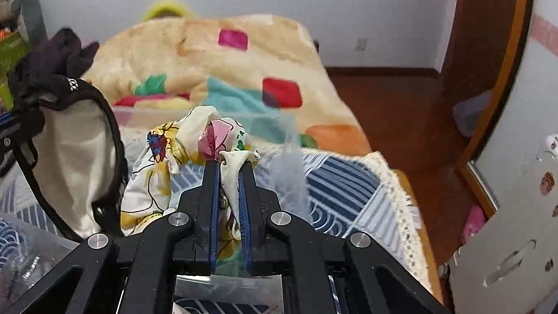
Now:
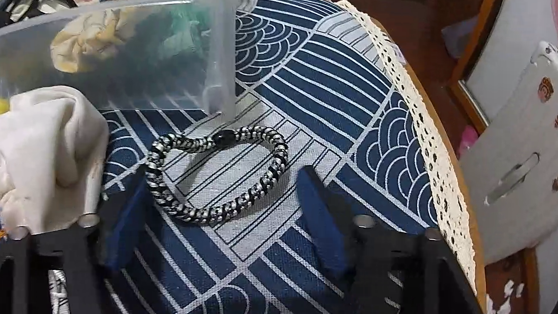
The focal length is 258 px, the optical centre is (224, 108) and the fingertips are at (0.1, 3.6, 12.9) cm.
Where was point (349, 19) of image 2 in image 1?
[383, 199]
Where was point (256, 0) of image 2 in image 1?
[306, 177]
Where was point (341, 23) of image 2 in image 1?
[376, 211]
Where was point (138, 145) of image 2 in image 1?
out of view
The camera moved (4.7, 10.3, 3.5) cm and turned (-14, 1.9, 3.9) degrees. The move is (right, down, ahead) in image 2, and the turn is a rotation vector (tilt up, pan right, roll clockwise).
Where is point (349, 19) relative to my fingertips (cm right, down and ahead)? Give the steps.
In image 1: (383, 199)
Lens distortion: too large to triangulate
Depth: about 19.8 cm
Right of the camera: about 11.0 cm
Down from the camera: about -7.8 cm
From the fingertips = (right, down, depth) - fingertips = (11.0, -7.8, 19.8) - (0.1, 3.6, 12.9) = (10.9, -11.4, 6.9) cm
Between the fingers? no
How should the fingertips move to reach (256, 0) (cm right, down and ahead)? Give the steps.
In image 1: (306, 177)
Lens distortion: too large to triangulate
Depth: about 23.0 cm
Right of the camera: about 3.1 cm
Down from the camera: about -10.3 cm
From the fingertips = (right, down, depth) - fingertips = (3.1, -10.3, 23.0) - (0.1, 3.6, 12.9) = (3.0, -13.9, 10.1) cm
Between the fingers? no
